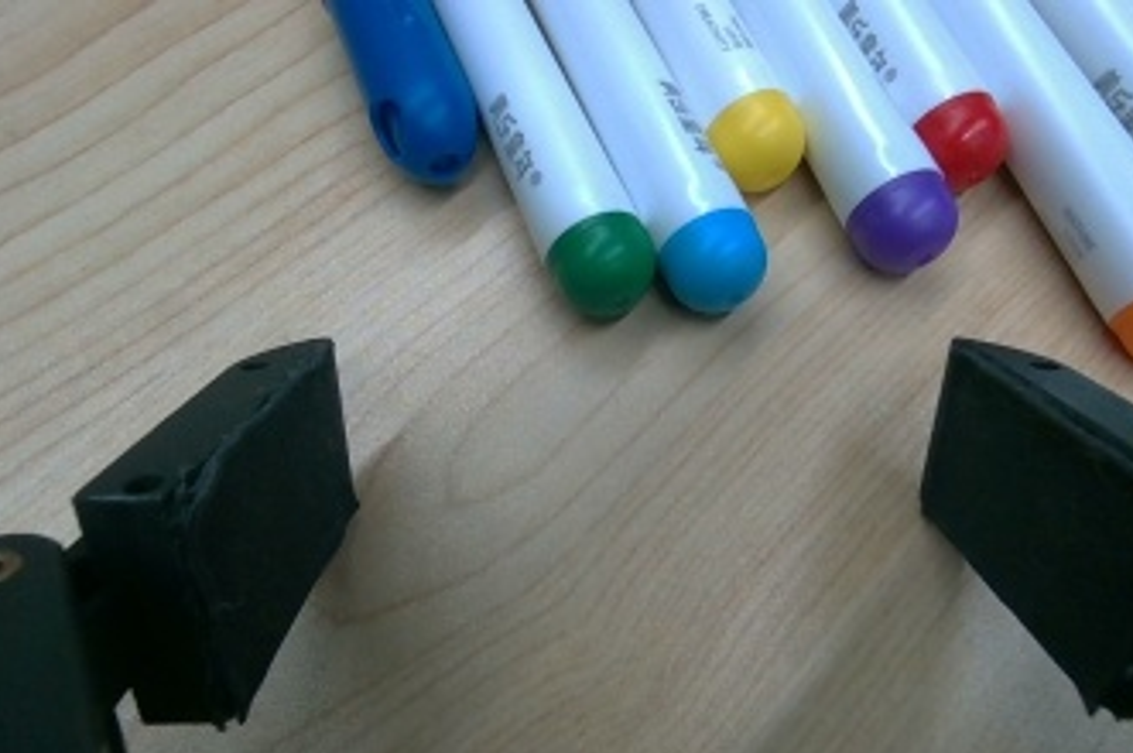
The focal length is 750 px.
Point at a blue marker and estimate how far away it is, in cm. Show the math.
Pixel: (391, 35)
Endpoints: (363, 102), (459, 66)
Span in pixels = √((459 - 363)² + (102 - 66)²) = 103 px
Real span ≈ 1.6 cm
Distance = focal length × real span / span in pixels = 750 × 1.6 / 103 = 11.7 cm
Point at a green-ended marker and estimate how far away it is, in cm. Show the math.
Pixel: (590, 234)
Endpoints: (504, 172), (592, 125)
Span in pixels = √((592 - 504)² + (172 - 125)²) = 100 px
Real span ≈ 1.5 cm
Distance = focal length × real span / span in pixels = 750 × 1.5 / 100 = 11.2 cm
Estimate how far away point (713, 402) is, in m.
0.107
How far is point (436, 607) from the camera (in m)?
0.095
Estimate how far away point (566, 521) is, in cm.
10.0
